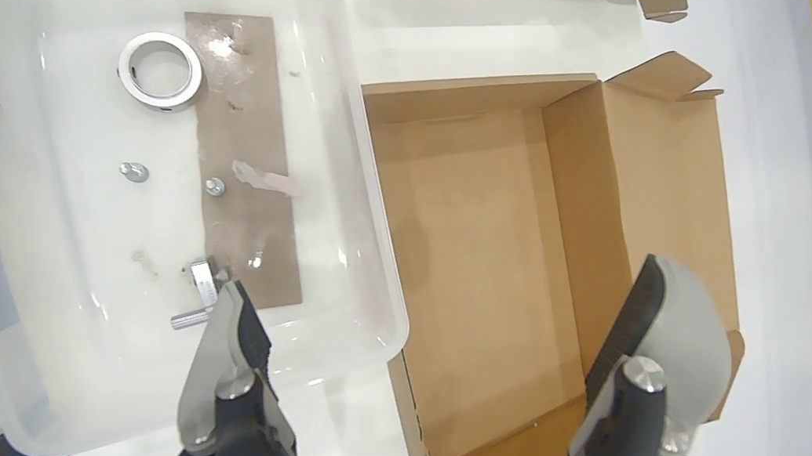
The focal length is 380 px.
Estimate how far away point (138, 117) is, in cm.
24.3
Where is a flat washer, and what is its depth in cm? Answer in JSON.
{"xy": [136, 172], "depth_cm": 23.5}
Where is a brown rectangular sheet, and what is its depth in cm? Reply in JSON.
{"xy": [245, 153], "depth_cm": 27.0}
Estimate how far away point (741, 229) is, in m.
1.722
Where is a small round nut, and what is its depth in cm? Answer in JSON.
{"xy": [213, 184], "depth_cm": 25.7}
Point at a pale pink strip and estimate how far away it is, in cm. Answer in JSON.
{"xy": [264, 178], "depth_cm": 27.6}
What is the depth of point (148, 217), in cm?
24.8
